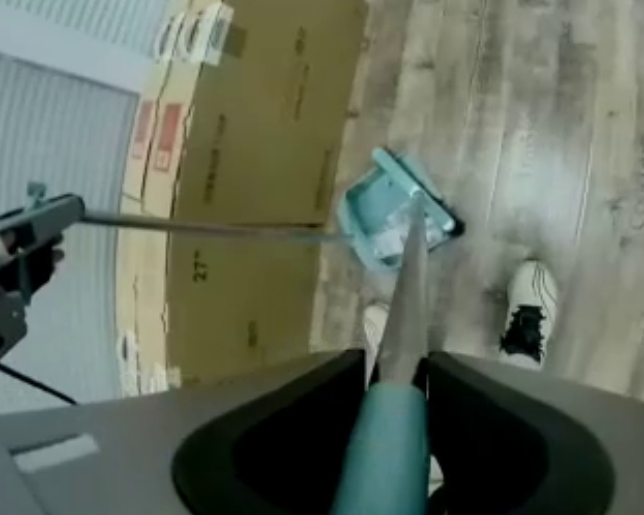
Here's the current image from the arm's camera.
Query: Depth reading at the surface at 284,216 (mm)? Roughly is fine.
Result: 738mm
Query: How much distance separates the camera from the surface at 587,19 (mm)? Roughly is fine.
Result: 405mm
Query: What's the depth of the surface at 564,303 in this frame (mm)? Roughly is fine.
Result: 534mm
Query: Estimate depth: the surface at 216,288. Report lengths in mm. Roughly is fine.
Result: 644mm
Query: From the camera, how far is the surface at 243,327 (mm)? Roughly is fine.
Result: 727mm
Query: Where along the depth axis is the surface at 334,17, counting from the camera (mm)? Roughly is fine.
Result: 655mm
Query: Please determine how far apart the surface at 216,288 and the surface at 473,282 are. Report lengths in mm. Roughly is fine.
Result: 548mm
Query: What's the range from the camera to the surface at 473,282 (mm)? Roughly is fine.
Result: 652mm
